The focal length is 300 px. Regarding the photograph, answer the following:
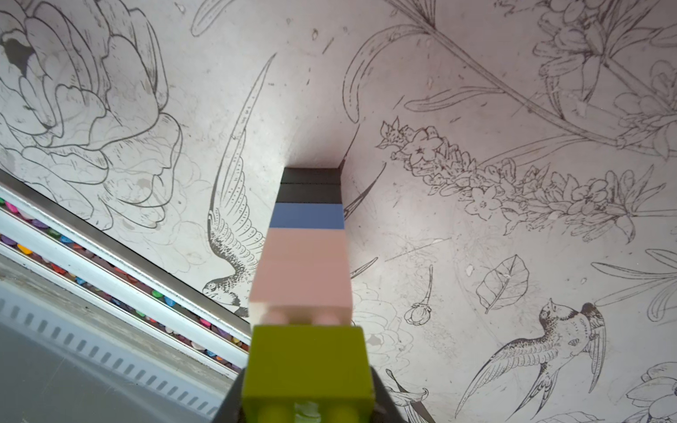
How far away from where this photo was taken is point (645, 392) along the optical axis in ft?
0.923

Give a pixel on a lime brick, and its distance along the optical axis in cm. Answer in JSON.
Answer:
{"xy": [309, 369], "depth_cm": 6.7}

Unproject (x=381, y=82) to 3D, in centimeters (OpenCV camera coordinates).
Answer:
(2.0, -5.9, 14.9)

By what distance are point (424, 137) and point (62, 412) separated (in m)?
0.422

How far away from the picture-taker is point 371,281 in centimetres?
21.1

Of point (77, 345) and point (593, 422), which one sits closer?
point (77, 345)

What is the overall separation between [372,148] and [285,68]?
0.193 feet

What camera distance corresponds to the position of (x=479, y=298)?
0.729ft

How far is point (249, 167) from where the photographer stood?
167 mm

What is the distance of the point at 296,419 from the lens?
64mm

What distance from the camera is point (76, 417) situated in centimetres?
28.2

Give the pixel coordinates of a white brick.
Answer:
[303, 272]

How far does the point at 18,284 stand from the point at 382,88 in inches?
11.13

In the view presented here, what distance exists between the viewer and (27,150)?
15.5cm

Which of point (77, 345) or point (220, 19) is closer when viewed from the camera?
point (220, 19)

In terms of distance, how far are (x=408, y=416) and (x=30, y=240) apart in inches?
13.58

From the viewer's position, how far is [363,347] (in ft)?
0.234

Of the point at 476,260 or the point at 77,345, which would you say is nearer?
the point at 476,260

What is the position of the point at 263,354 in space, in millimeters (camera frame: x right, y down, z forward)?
(-18, 32, 68)
